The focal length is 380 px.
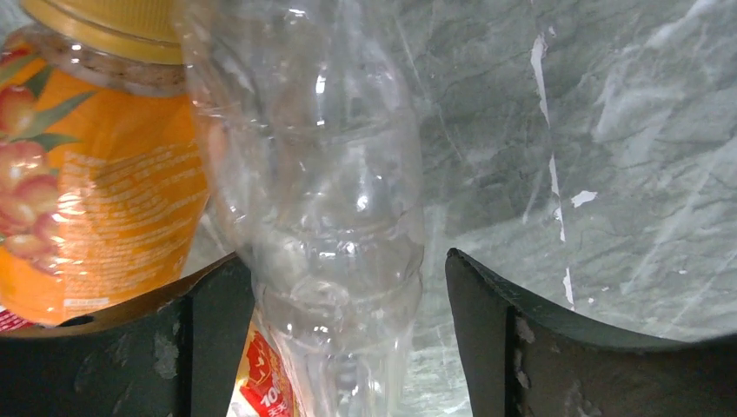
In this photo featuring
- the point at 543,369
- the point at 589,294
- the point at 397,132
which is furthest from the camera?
the point at 589,294

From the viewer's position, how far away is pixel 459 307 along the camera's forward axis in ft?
0.416

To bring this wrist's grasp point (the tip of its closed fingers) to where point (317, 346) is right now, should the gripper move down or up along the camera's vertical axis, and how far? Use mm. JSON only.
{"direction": "down", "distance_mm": 31}

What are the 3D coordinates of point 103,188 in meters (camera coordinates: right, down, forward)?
(-0.066, -0.006, 0.093)

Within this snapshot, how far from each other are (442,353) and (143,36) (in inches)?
7.90

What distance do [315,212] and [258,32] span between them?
0.053 meters

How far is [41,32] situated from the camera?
3.28 inches

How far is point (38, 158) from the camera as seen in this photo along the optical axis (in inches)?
3.37

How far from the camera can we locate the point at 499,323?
0.291 ft

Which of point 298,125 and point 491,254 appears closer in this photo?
point 298,125

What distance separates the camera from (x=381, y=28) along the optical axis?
112 mm

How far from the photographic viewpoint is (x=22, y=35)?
8.8cm

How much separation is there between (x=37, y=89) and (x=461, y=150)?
0.119m

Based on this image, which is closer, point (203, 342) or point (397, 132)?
point (203, 342)

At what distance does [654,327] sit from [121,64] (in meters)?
0.232

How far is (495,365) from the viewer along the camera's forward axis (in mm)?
91

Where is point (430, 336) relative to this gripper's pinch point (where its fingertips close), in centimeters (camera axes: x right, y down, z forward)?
(4.1, 5.1, 5.6)

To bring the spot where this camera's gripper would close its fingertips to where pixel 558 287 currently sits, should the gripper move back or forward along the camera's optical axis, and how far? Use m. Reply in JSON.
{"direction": "forward", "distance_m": 0.019}

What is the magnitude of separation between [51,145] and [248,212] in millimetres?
49

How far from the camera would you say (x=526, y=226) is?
0.492 ft

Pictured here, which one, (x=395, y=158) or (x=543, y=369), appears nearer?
(x=543, y=369)

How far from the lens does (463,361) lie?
0.121 m

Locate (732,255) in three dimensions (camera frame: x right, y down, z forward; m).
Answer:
(0.143, 0.018, 0.145)

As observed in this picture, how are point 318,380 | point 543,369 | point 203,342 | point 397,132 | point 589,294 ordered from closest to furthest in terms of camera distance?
point 543,369, point 203,342, point 397,132, point 318,380, point 589,294

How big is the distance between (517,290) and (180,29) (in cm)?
10.6

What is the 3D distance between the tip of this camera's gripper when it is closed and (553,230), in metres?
0.081

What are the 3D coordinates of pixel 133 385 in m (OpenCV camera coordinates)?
(-0.043, 0.032, 0.068)
